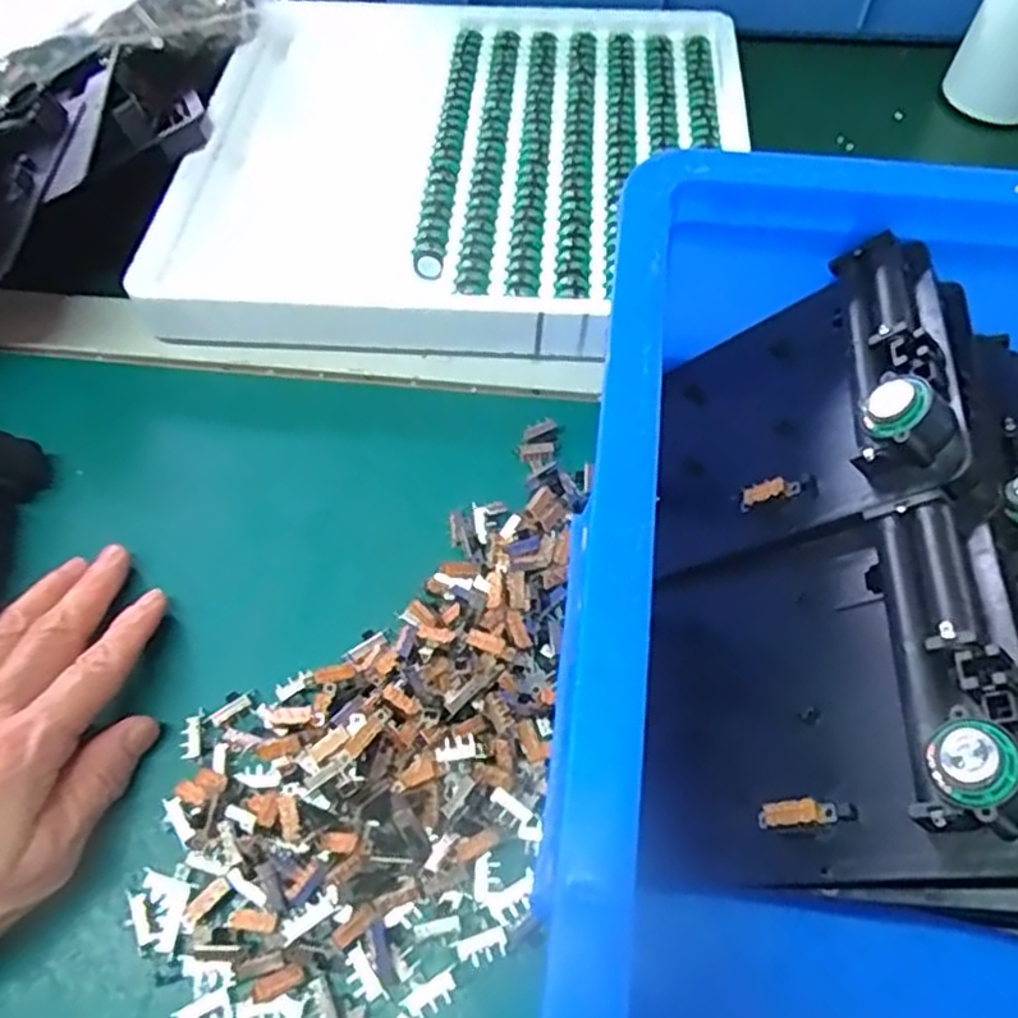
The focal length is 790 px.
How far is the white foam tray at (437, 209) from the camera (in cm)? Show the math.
Opposite edges: (208, 134), (747, 150)
Actual span ≈ 32.2 cm
Span in pixels = sqrt((747 - 208)^2 + (150 - 134)^2) = 539 px
Distance = focal length * actual span / span in pixels = 790 * 32.2 / 539 = 47.2 cm
